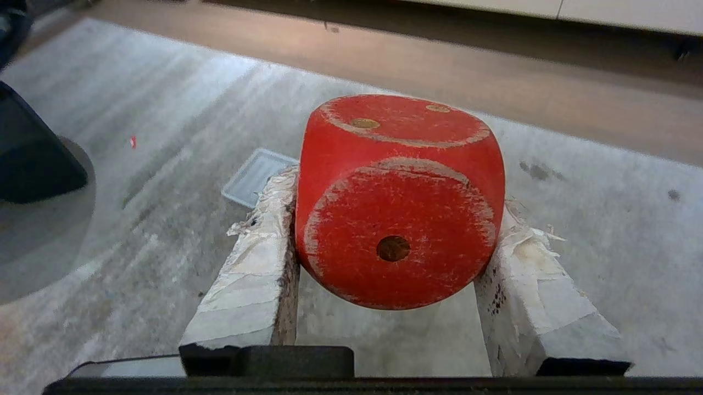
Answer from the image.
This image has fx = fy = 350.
Seen from the camera, which is farther off, pixel (684, 244) or pixel (96, 161)? Answer: Pixel (96, 161).
